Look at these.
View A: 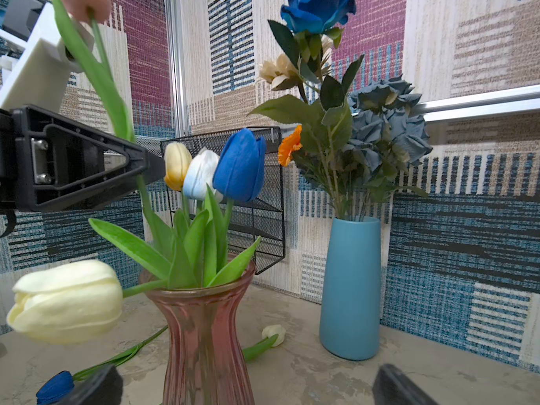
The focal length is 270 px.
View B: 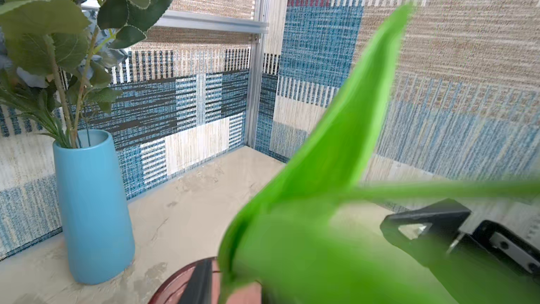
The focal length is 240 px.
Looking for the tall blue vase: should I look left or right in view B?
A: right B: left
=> B
